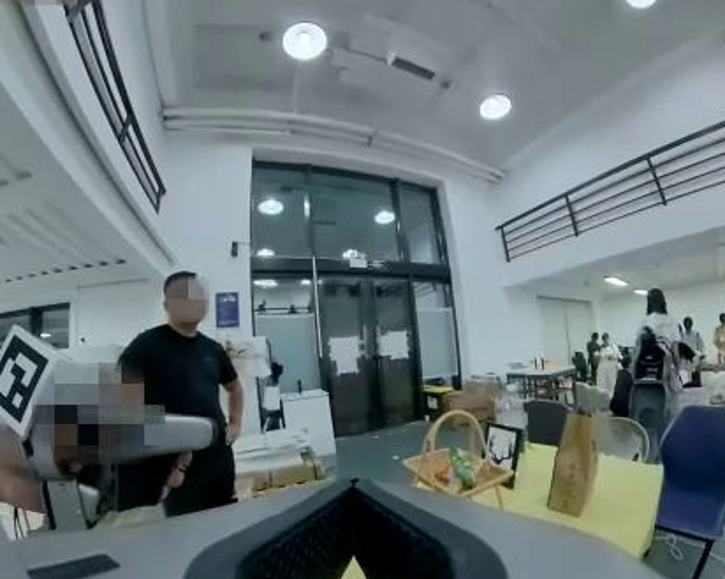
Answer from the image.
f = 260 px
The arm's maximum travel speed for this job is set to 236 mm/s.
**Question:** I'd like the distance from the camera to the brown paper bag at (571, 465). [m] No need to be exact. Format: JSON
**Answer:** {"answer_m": 0.5}

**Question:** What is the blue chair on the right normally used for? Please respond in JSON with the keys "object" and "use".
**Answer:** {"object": "blue chair", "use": "sitting"}

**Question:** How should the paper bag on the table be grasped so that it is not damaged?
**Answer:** Gently, without crushing its sides.

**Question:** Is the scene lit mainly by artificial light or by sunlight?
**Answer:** Mainly artificial light.

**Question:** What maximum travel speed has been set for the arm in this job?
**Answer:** The arm's maximum travel speed is set to 236 mm/s.

